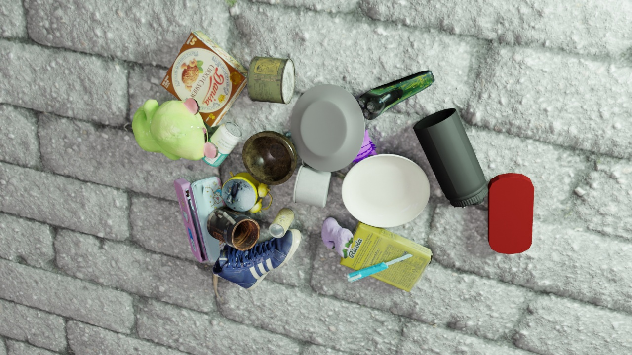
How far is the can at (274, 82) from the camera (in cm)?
90.5
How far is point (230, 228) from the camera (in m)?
0.99
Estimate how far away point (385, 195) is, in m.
0.94
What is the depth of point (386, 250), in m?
1.00
